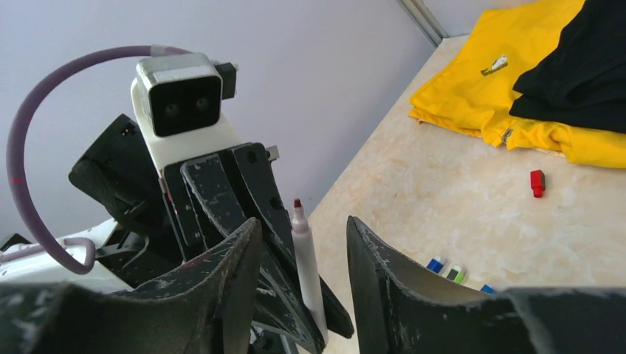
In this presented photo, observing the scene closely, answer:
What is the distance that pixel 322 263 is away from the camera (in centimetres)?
62.7

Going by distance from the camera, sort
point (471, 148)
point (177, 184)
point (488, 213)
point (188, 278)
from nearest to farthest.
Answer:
1. point (188, 278)
2. point (177, 184)
3. point (488, 213)
4. point (471, 148)

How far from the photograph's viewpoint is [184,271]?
0.08 m

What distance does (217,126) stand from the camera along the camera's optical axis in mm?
213

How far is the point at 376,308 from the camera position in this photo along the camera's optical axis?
3.25 inches

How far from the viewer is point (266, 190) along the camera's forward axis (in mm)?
188

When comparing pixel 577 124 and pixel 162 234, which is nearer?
pixel 162 234

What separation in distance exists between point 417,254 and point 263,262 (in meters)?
0.36

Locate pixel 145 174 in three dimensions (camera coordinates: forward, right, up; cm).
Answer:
(24.3, -12.8, 0.4)

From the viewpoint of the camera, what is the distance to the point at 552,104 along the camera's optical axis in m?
0.38

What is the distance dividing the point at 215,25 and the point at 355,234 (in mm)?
659

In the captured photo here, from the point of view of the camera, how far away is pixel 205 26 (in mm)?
641

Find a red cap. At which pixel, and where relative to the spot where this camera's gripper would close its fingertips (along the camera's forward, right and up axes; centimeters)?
(537, 183), offset (22.9, 27.2, 1.6)

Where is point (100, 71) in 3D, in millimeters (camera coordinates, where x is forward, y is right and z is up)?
(606, -408, 206)

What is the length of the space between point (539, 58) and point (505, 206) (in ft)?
0.79

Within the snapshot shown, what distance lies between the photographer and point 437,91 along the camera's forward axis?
0.60 meters

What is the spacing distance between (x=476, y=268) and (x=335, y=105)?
500 mm

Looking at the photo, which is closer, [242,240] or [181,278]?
[181,278]
